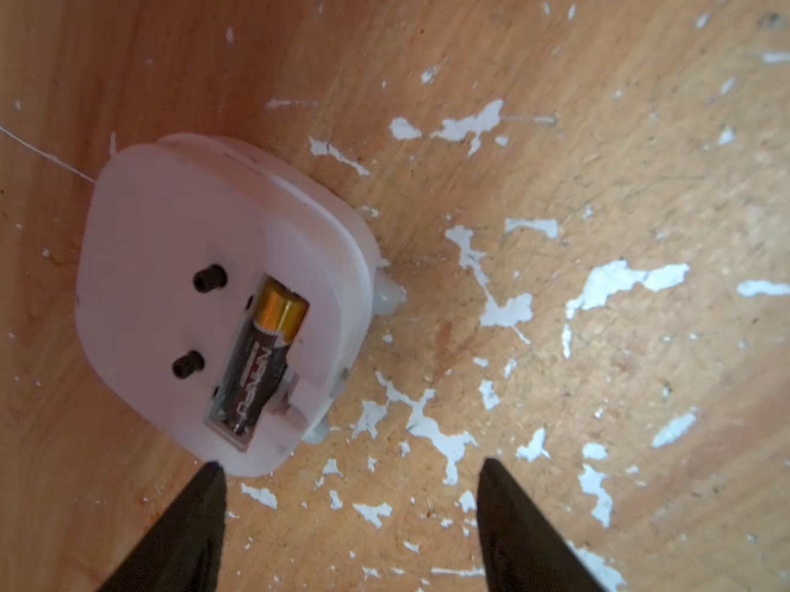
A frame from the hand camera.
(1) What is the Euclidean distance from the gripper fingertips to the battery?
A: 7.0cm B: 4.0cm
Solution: B
